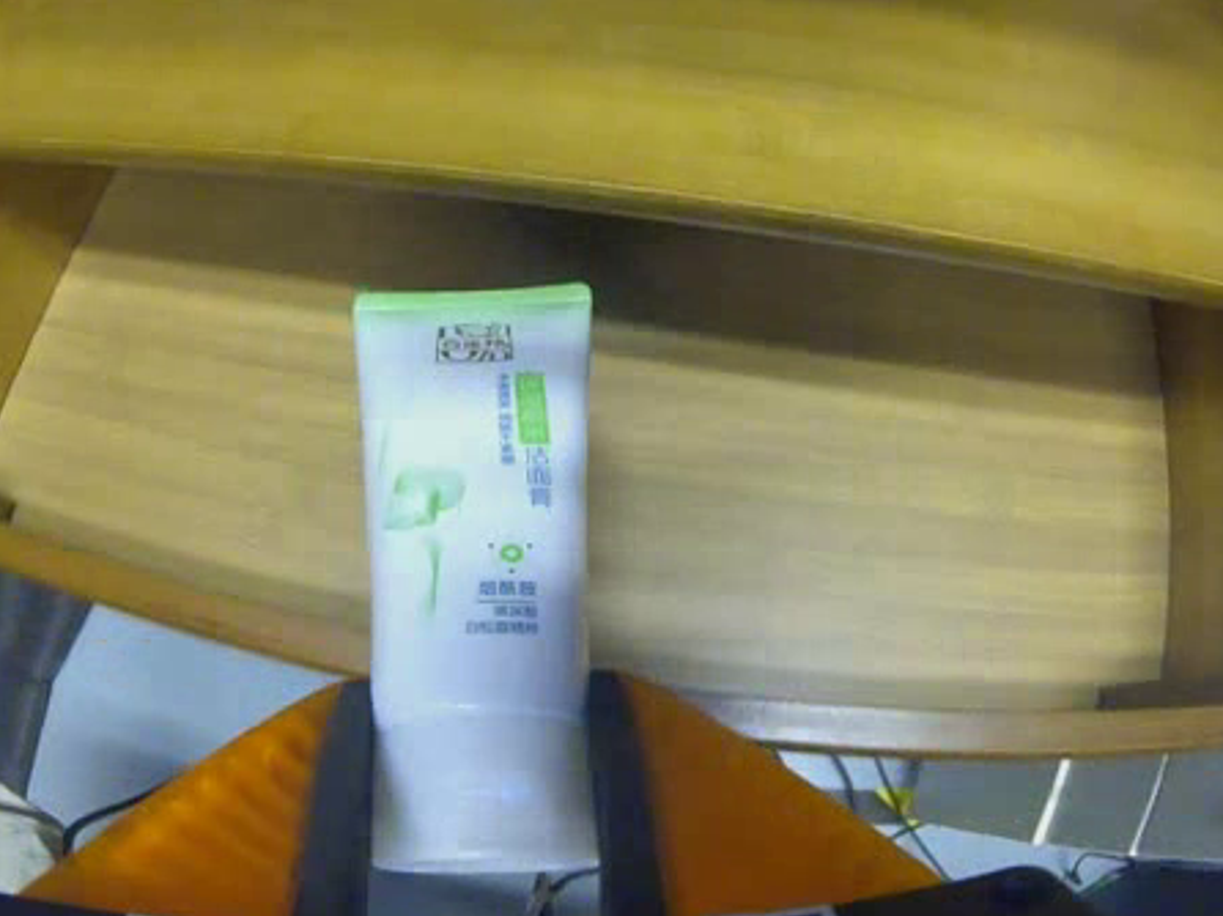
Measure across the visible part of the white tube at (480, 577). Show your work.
Physical size ≈ 3.3 cm
Opposite edges: (373, 579), (582, 577)
Size in pixels = √((582 − 373)² + (579 − 577)²) = 209 px
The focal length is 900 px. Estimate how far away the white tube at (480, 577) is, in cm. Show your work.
Depth = focal length × physical size / size in pixels = 900 × 3.3 / 209 = 14.2 cm
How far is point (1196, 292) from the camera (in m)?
0.193
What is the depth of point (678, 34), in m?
0.257
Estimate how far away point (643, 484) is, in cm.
32.3
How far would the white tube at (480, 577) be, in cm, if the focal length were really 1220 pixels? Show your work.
Depth = focal length × physical size / size in pixels = 1220 × 3.3 / 209 = 19.3 cm
